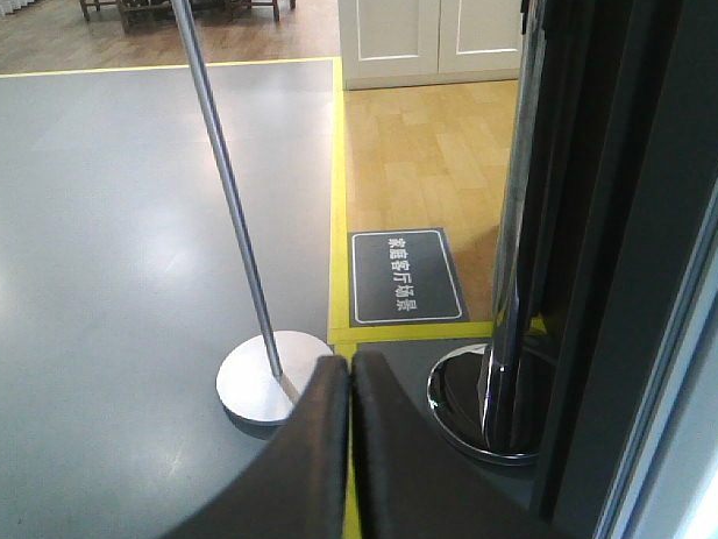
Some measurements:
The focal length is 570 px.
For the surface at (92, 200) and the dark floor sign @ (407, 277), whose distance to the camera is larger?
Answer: The surface at (92, 200) is farther.
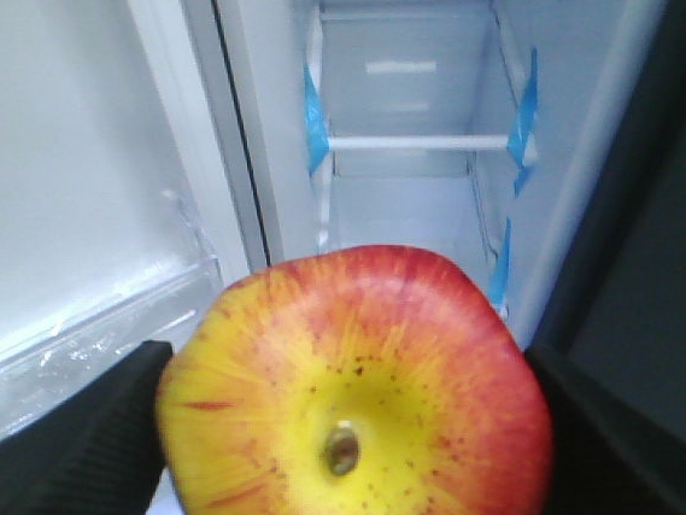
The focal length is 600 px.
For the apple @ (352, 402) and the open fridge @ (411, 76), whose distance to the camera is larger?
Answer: The open fridge is farther.
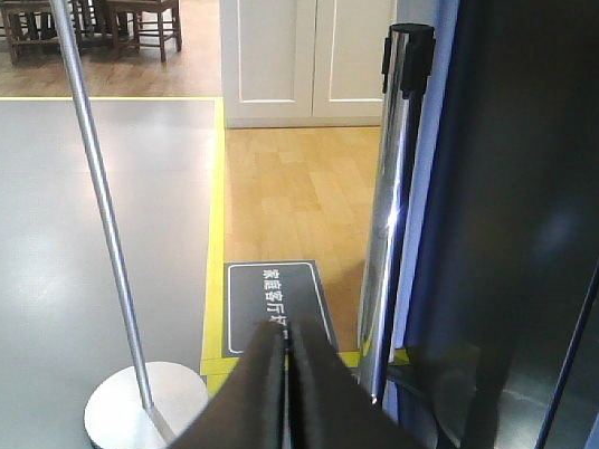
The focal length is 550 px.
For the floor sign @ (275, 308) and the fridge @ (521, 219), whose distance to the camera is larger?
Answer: The floor sign is farther.
